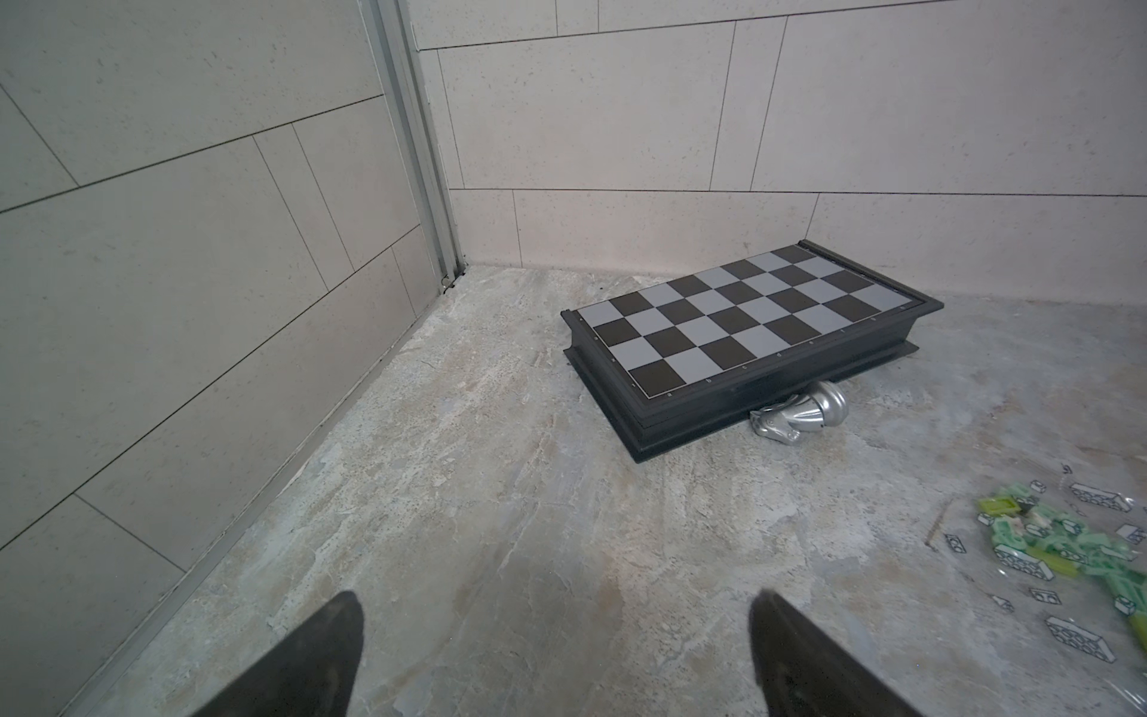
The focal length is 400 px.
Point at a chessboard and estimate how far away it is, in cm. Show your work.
Pixel: (782, 317)
Edge pixels: (590, 390), (880, 276)
Size in pixels = sqrt((880 - 590)**2 + (390 - 276)**2) = 312 px
True size ~ 24.9 cm
Distance from the camera = focal length * true size / size in pixels = 400 * 24.9 / 312 = 31.9 cm
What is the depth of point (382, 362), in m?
0.444
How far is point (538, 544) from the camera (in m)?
0.226
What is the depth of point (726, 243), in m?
0.423
